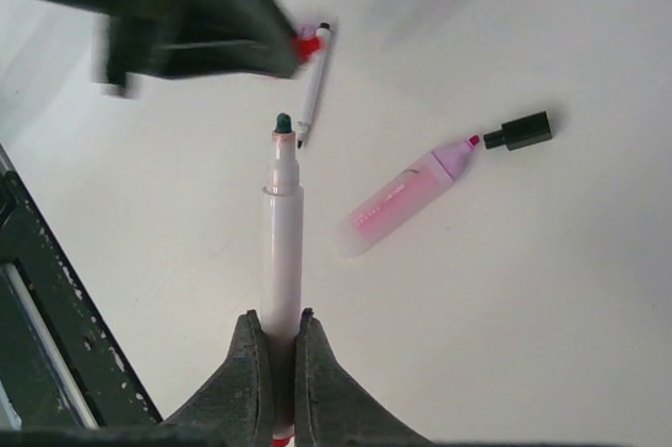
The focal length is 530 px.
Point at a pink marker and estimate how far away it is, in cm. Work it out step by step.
Pixel: (433, 174)
Opposite edges: (343, 243), (480, 138)
Size in the image = sqrt((480 - 343)**2 + (243 - 138)**2) = 173 px
Real size ~ 10.0 cm
Depth = focal length * real size / size in the image = 530 * 10.0 / 173 = 30.6 cm
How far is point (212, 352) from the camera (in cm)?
36.7
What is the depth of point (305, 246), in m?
0.344
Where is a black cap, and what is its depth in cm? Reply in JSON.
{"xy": [526, 131], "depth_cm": 28.0}
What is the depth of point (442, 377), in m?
0.289
